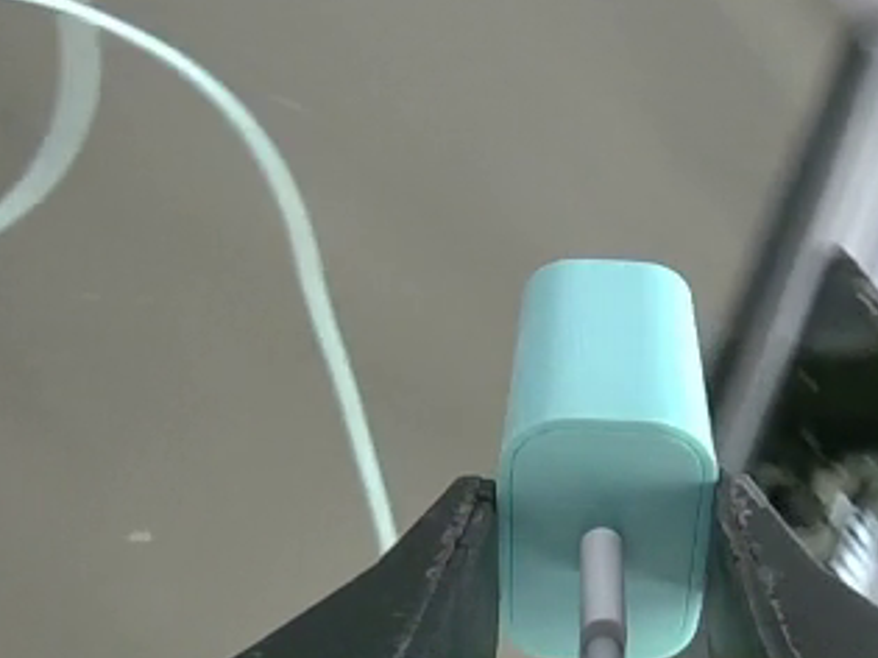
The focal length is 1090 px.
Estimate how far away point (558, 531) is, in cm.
13.6
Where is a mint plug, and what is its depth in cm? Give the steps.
Location: (609, 361)
Opposite edges: (500, 457), (718, 466)
Size in the image = √((718 − 500)² + (466 − 457)²) = 218 px
True size ≈ 2.6 cm
Distance = focal length × true size / size in the image = 1090 × 2.6 / 218 = 13.0 cm
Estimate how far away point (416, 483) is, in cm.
43.0
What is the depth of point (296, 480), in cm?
39.5
